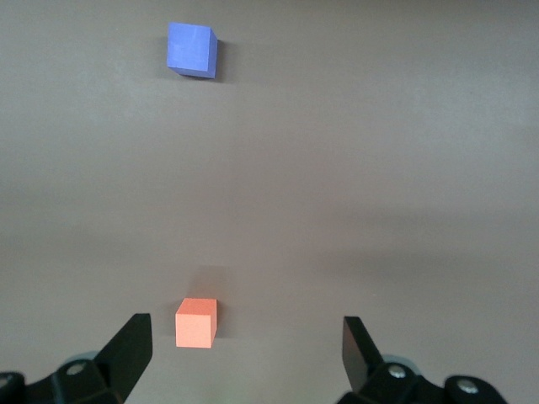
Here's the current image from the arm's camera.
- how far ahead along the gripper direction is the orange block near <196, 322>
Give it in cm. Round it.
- It's 37 centimetres.
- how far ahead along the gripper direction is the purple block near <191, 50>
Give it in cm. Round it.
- It's 33 centimetres.
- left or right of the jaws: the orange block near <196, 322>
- Left, no doubt.
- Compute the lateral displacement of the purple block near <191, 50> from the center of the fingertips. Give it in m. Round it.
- Best guess: 0.10 metres to the left.
